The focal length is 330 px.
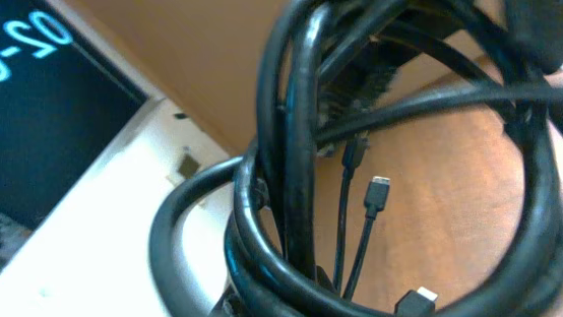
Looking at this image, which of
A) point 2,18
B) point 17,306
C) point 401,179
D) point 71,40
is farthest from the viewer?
point 71,40

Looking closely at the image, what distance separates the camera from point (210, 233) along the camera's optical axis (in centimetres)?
83.7

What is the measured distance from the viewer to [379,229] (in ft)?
1.983

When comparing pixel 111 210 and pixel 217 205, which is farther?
pixel 217 205

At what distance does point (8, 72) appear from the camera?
68.5 cm

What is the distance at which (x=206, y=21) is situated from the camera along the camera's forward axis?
2.646ft

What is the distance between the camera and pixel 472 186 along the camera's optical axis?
21.17 inches

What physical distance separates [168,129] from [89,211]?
12.88 inches

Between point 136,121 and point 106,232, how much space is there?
0.339m

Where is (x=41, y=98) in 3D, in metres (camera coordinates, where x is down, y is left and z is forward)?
(-0.128, 0.510, 0.710)

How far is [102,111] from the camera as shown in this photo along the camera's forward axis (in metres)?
0.817

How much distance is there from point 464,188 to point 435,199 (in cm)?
5.1

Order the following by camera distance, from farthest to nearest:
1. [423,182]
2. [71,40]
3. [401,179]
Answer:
[71,40] → [401,179] → [423,182]

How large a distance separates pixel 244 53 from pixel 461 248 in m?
0.653

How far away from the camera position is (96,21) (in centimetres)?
84.5

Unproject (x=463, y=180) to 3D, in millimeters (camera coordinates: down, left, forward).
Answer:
(38, -314, 556)

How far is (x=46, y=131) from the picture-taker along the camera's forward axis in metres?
0.685

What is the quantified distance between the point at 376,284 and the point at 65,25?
935 mm

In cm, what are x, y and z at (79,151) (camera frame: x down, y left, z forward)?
(-1.4, 43.6, 72.0)

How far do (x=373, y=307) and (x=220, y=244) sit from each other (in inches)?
17.86

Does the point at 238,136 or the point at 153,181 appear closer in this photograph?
the point at 153,181

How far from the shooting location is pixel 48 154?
66.6cm

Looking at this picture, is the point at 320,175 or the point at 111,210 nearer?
the point at 111,210
